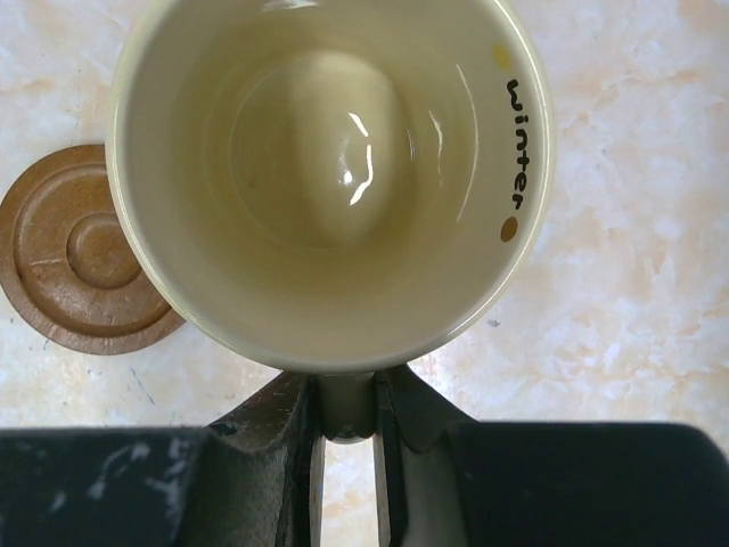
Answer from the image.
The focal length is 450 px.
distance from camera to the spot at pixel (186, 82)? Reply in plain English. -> The estimated depth of the spot at pixel (186, 82) from the camera is 103 mm.
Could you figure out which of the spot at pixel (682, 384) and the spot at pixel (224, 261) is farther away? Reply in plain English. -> Comparing the spot at pixel (682, 384) with the spot at pixel (224, 261), the object at greater depth is the spot at pixel (682, 384).
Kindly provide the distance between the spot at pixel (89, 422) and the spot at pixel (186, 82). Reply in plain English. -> From the spot at pixel (89, 422) to the spot at pixel (186, 82) it is 223 mm.
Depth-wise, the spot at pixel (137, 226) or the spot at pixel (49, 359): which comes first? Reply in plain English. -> The spot at pixel (137, 226) and the spot at pixel (49, 359) differ in depth, and the closer of them is the spot at pixel (137, 226).
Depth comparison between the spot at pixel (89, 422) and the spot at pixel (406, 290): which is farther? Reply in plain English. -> Of the spot at pixel (89, 422) and the spot at pixel (406, 290), the more distant from the viewpoint is the spot at pixel (89, 422).
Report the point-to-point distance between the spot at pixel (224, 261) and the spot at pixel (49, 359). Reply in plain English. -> The distance of the spot at pixel (224, 261) from the spot at pixel (49, 359) is about 194 mm.
